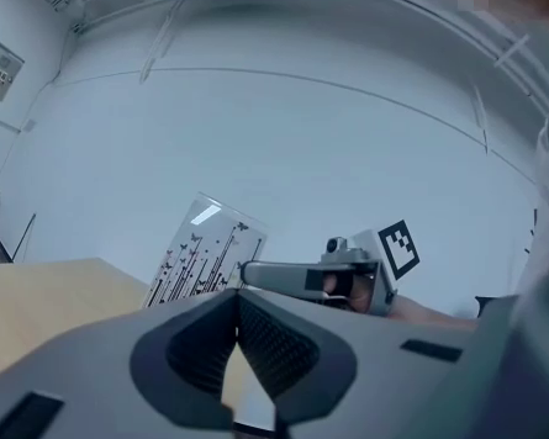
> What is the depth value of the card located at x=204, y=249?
0.162 m
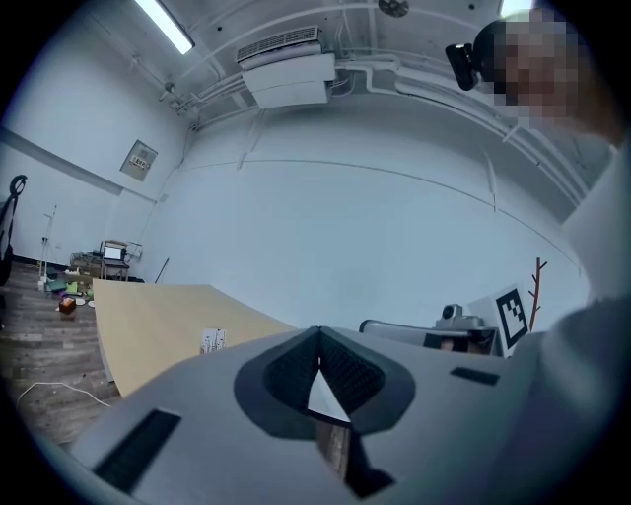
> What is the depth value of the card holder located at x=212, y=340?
0.491 m
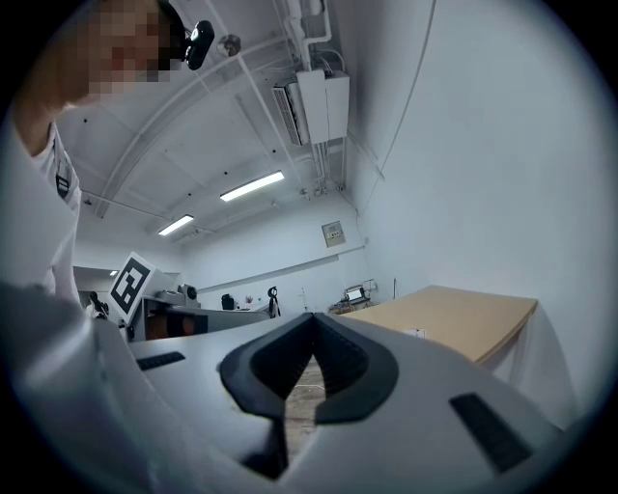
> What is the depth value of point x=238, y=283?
3.768 m
